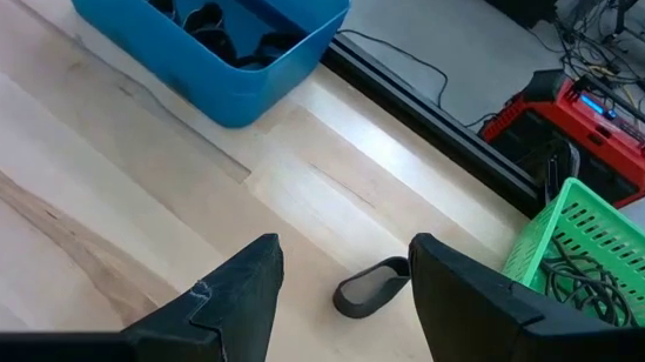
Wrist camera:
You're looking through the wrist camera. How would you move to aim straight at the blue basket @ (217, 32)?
8 cm to the left, 6 cm up
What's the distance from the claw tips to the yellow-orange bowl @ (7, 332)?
no yellow-orange bowl in view
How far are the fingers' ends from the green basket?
26 cm
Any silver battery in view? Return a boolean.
false
